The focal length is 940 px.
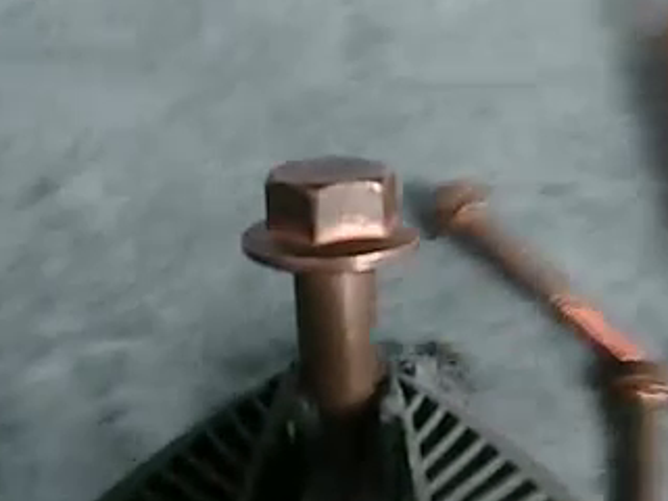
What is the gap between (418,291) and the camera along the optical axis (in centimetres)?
26.3

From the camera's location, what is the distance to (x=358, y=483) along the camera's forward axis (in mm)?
116

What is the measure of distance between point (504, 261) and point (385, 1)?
0.358 ft

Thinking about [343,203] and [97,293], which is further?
[97,293]

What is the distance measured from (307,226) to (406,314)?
155 mm

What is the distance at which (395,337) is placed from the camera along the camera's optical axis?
0.252 meters

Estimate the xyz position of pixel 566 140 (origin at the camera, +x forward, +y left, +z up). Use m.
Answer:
(0.324, -0.081, 0.038)

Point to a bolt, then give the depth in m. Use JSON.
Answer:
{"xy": [335, 282], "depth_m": 0.106}

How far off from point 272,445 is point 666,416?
0.194 m

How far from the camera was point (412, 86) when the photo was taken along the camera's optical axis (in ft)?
1.017

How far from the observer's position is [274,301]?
24.4 cm

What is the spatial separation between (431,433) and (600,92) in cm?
26.4

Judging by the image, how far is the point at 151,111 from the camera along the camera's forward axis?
0.264 meters

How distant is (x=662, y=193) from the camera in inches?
12.89

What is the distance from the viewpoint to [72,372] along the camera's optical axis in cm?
21.4

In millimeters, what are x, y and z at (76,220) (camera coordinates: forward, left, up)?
(236, 64, 7)

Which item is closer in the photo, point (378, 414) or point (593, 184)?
point (378, 414)

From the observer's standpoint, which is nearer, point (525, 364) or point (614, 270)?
point (525, 364)
